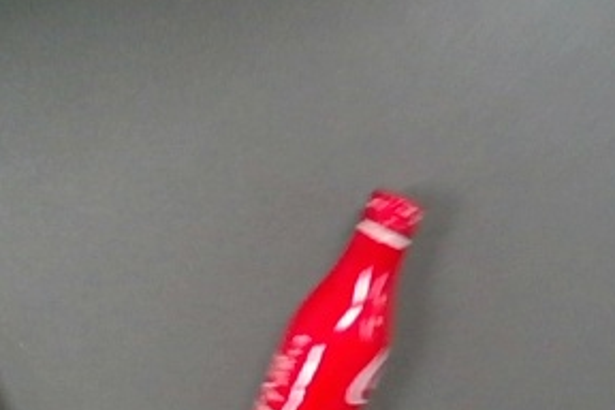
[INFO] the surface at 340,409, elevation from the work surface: 0.047 meters.
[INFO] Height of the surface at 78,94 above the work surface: 0.000 meters.
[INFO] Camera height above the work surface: 0.440 meters.
